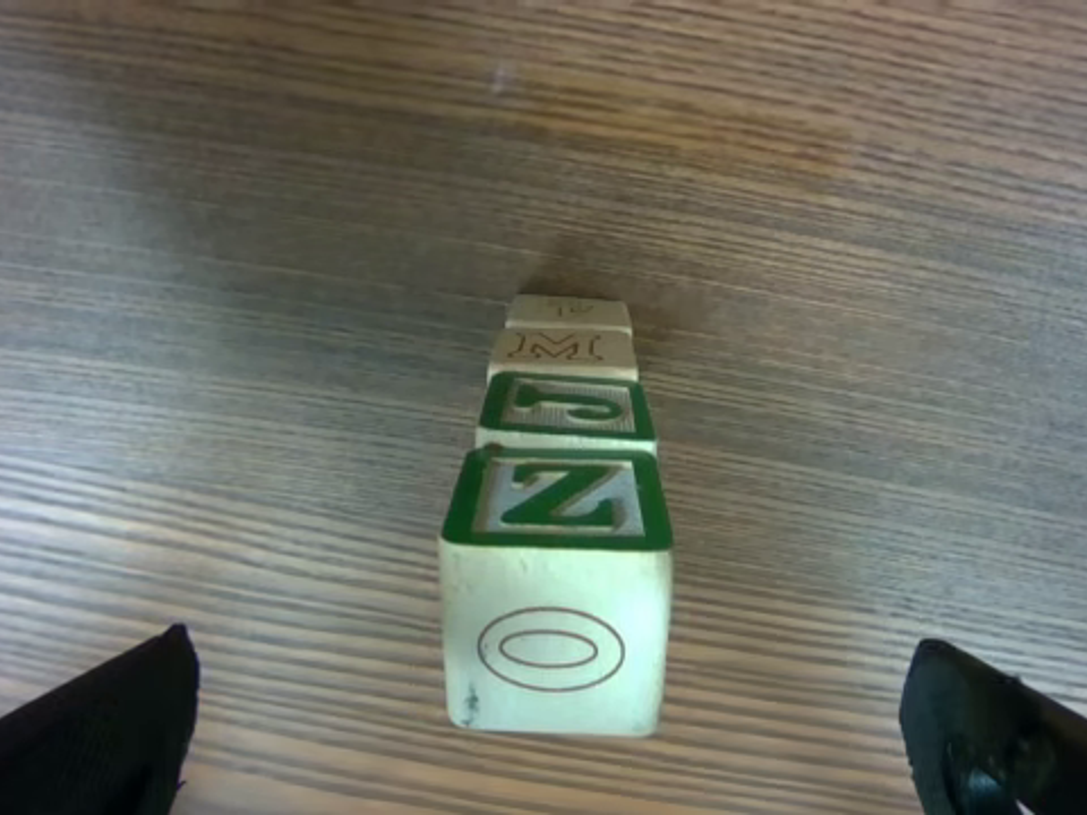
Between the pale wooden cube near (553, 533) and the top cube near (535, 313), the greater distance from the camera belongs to the top cube.
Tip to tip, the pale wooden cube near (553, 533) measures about 4 cm.
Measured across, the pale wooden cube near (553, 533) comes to 3 cm.
